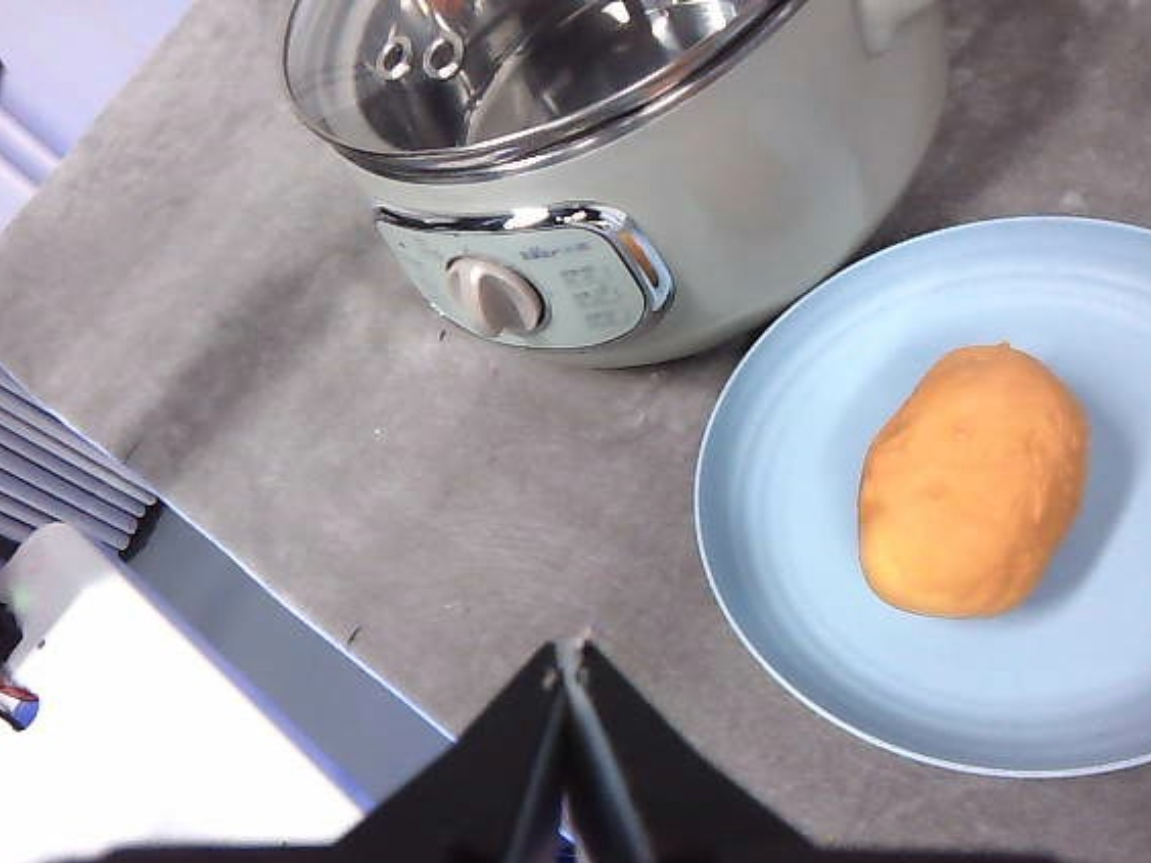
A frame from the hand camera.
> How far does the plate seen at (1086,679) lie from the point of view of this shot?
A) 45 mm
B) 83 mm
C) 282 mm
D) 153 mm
C
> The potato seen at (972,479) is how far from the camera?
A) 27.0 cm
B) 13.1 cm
A
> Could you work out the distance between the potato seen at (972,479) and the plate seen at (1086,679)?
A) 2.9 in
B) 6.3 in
A
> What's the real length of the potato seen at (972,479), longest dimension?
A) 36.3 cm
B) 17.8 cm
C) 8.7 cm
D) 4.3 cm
C
